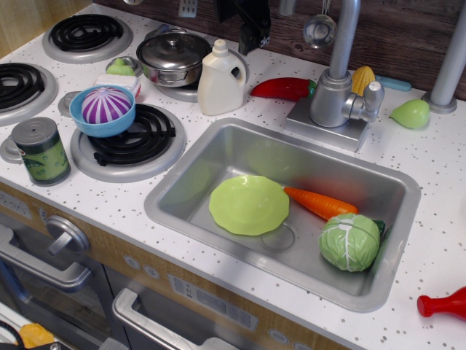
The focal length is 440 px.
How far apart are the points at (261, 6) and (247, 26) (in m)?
0.02
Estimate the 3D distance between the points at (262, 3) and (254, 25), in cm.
2.2
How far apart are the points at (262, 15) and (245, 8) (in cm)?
1.8
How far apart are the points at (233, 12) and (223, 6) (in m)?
0.02
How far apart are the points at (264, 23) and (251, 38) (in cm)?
2.6
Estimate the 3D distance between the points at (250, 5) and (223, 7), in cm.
6.2
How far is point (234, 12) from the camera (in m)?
0.51
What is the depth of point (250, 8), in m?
0.44
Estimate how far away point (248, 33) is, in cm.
44.6
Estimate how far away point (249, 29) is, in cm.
44.7
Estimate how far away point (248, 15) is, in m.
0.43
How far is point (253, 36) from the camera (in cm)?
45.4
